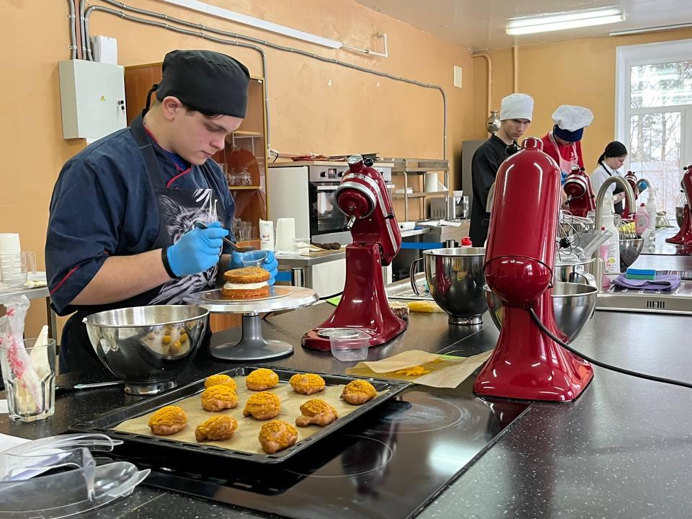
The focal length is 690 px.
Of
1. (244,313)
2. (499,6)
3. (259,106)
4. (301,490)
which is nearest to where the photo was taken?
(301,490)

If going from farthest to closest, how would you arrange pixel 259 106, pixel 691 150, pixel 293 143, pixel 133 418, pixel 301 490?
pixel 691 150 > pixel 293 143 > pixel 259 106 > pixel 133 418 > pixel 301 490

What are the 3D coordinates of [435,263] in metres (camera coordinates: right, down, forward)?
(0.23, 0.01, 1.79)

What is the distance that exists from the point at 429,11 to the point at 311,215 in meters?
3.22

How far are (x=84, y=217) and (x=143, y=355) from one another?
579 millimetres

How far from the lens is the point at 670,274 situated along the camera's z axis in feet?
8.70

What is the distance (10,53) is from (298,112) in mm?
2586

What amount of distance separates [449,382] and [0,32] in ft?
11.0

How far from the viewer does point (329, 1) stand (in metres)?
6.24

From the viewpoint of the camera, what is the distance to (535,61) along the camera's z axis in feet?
29.1

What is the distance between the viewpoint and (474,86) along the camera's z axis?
9316 mm

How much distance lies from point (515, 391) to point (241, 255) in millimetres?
930

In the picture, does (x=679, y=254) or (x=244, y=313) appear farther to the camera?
(x=679, y=254)

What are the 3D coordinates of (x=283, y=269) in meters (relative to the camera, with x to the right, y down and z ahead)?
(-0.40, 0.06, 4.46)

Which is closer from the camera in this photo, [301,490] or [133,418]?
[301,490]

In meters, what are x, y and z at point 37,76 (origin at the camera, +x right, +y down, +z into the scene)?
(-1.67, -0.99, 3.76)

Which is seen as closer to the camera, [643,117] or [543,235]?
[543,235]

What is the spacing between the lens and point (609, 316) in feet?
6.39

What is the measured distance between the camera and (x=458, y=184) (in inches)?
351

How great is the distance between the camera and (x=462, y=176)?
8937mm

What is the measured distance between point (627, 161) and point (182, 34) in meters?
6.29

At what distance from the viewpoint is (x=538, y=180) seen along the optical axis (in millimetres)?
1184

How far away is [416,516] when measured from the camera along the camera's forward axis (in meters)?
0.76
